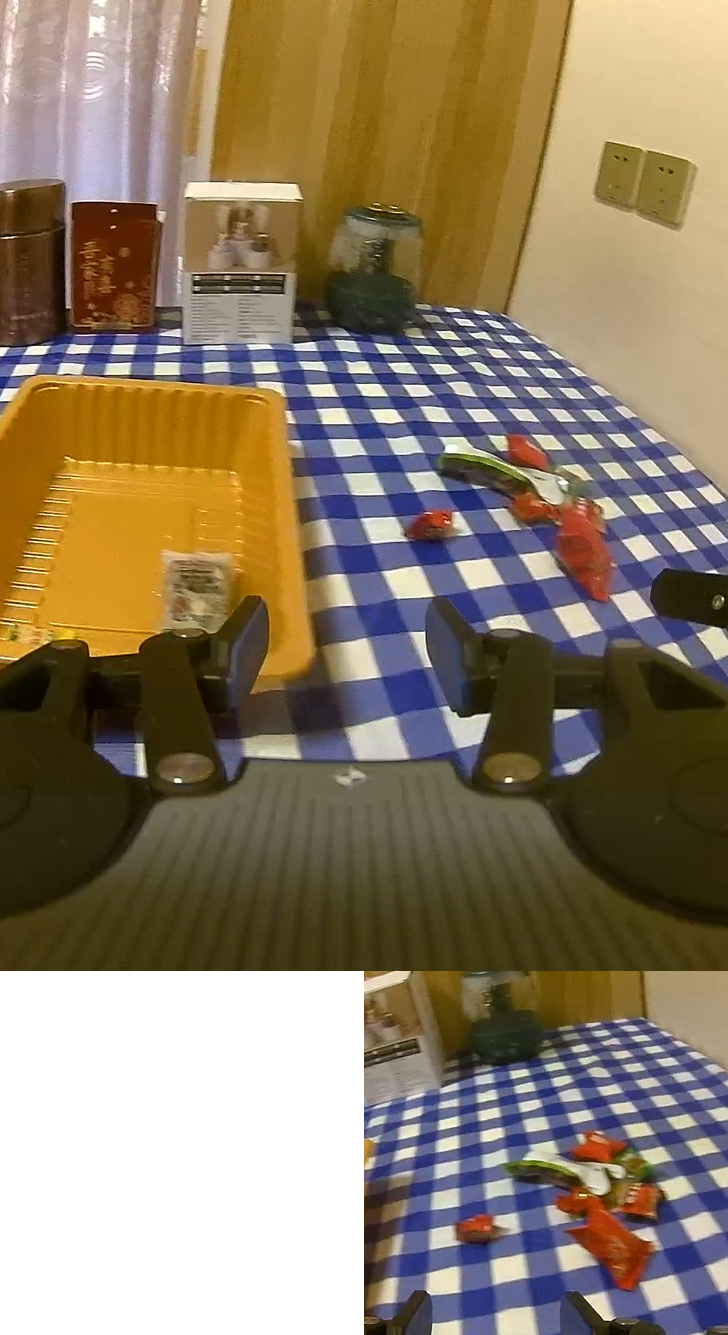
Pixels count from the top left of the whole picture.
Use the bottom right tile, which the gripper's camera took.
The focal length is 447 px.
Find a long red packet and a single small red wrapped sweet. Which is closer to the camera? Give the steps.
Long red packet: pixel (610, 1250), depth ~ 31.9 cm
Single small red wrapped sweet: pixel (476, 1229), depth ~ 37.8 cm
Comparison: 31.9 < 37.8
Closer: long red packet
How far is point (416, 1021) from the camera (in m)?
0.612
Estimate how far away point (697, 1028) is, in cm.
61.4
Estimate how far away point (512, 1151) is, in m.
0.496
